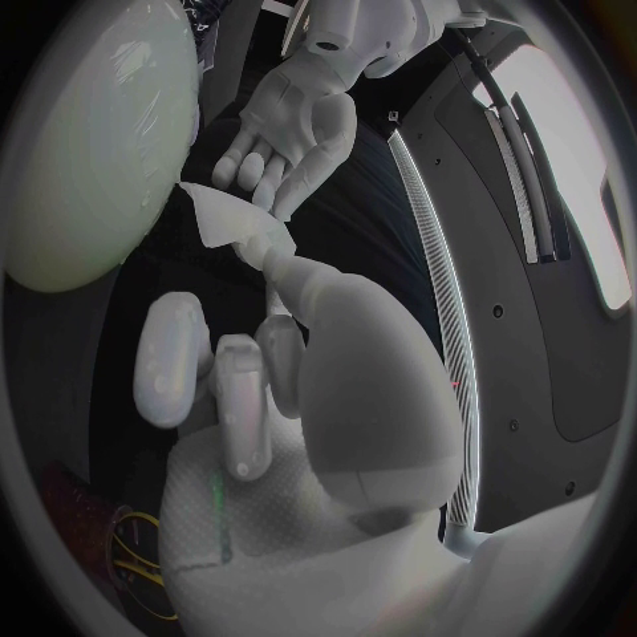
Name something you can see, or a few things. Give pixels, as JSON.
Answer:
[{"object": "balloon", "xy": [86, 147]}, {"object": "mask", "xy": [228, 226]}]

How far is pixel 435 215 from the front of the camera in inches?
52.55

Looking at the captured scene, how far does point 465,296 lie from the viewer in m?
1.024

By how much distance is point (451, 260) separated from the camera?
1.154 m

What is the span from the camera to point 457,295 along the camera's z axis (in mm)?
1071

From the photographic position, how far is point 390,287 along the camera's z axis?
1022mm

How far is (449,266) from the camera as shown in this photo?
116.7 cm

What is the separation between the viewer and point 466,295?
1.015 m
